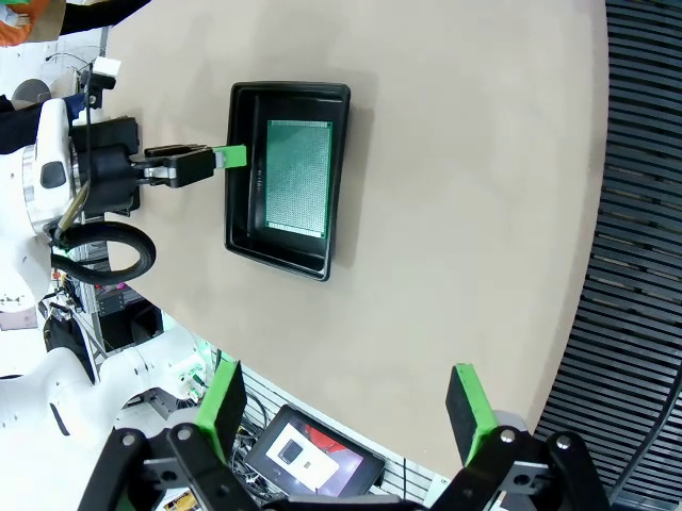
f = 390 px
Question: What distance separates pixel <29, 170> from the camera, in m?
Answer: 0.240

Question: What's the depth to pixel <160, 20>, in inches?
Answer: 19.8

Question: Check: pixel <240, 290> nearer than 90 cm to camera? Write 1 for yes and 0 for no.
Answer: 1

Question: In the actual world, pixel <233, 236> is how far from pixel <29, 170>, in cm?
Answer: 24.3

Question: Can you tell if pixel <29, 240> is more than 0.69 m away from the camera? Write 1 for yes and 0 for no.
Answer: 0

